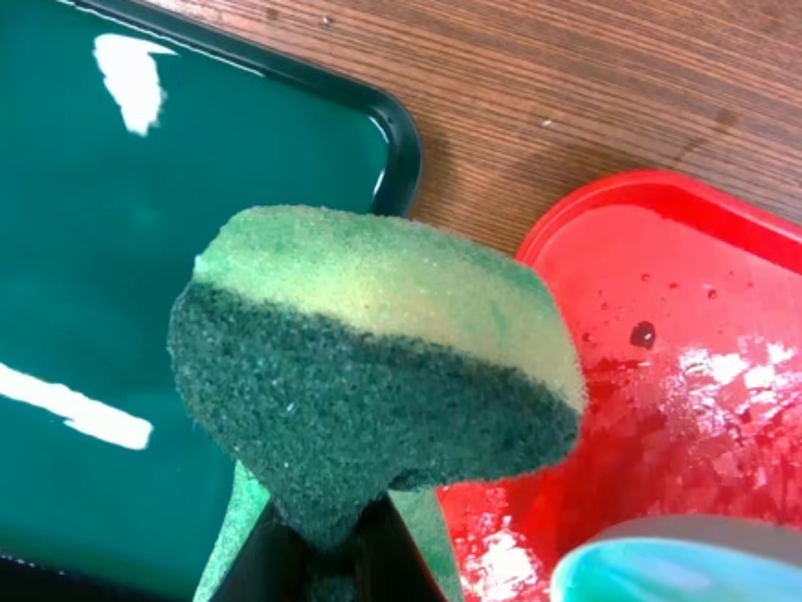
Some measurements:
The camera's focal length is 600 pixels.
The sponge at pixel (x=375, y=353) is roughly 48 millimeters across.
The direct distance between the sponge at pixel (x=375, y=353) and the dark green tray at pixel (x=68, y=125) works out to 212 millimeters.
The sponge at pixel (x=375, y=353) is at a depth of 65 millimeters.
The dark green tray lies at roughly 231 millimeters from the camera.
